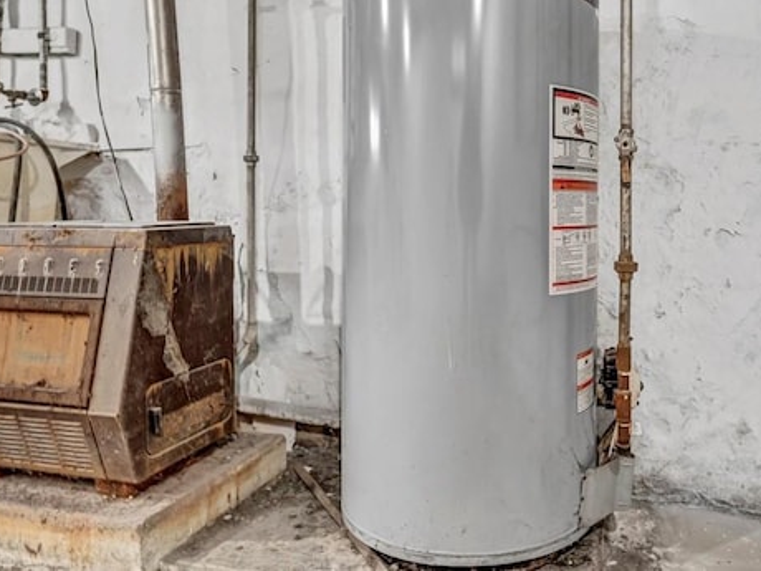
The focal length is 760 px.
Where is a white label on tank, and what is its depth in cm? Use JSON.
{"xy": [573, 191], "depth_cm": 156.5}
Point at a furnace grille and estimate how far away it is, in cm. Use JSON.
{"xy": [35, 285], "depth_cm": 168.3}
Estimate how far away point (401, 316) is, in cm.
151.6
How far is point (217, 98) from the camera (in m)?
2.474
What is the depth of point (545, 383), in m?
1.537
